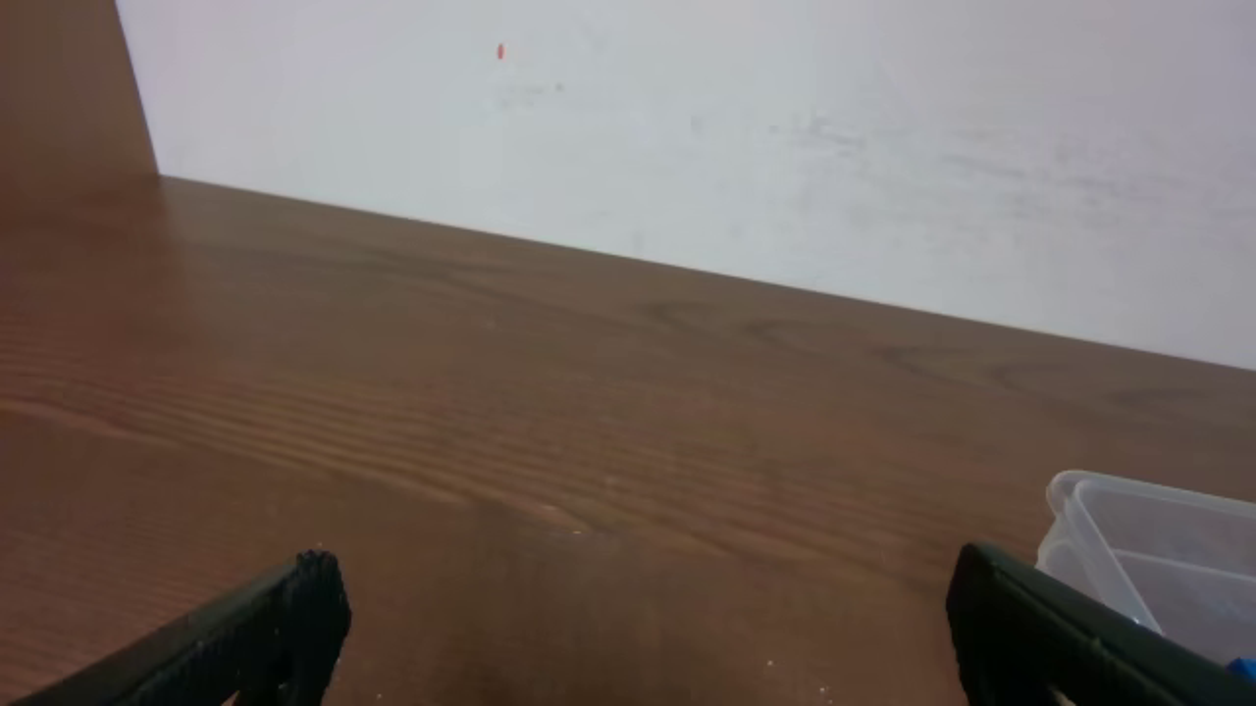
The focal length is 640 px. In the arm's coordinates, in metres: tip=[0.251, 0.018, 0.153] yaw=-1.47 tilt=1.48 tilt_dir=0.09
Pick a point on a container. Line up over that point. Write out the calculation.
Container: pixel (1149, 546)
Going straight down, the gripper lands: below the image
Gap right in the image ≈ 0.227 m
Gap up in the image ≈ 0.116 m
Image right, in the arm's axes = (cos(yaw), sin(yaw)) = (cos(-1.47), sin(-1.47)) = (0.101, -0.995)
Image up, in the arm's axes = (-sin(yaw), cos(yaw)) = (0.995, 0.101)
Move = gap right × image right + gap up × image up = 0.227 × (0.101, -0.995) + 0.116 × (0.995, 0.101) = (0.138, -0.214) m
Target = tip + move = (0.251, 0.018) + (0.138, -0.214) = (0.389, -0.196) m
Distance to move = √(0.138² + (-0.214)²) = 0.255 m
Lined up already (within 0.02 m)? 0.255 ≥ 0.02, so no
